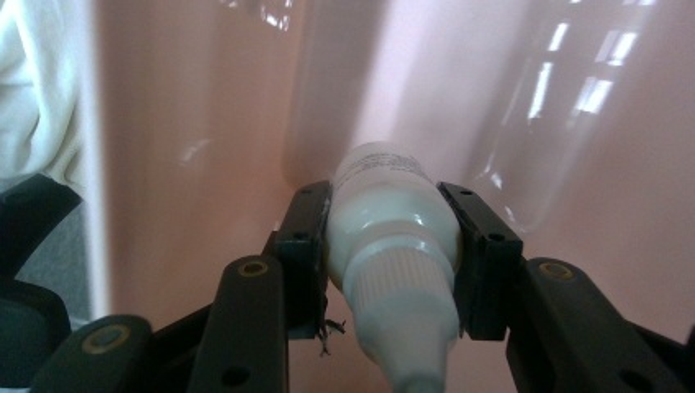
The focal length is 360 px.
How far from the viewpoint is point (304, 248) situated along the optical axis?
0.249ft

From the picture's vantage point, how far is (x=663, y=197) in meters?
0.17

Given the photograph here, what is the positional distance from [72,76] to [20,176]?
99 mm

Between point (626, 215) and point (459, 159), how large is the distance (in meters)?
0.09

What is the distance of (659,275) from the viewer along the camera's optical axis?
0.643 feet

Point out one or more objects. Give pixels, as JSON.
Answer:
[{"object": "small white plastic bottle", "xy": [386, 221]}]

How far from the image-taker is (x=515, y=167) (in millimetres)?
179

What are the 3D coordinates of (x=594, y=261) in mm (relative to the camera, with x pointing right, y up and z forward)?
(137, -36, 195)

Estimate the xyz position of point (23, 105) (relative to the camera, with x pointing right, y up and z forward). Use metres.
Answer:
(-0.175, 0.049, 0.192)

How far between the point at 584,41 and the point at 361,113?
0.333 feet

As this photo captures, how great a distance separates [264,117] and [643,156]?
18.3 centimetres

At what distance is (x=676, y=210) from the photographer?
17.8 centimetres

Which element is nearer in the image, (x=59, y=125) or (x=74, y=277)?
(x=59, y=125)

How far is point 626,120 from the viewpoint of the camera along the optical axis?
0.16m

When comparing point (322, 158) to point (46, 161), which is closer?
point (322, 158)

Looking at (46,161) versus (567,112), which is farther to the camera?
(46,161)

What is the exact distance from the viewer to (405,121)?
0.17 metres

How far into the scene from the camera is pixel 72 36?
0.17 m
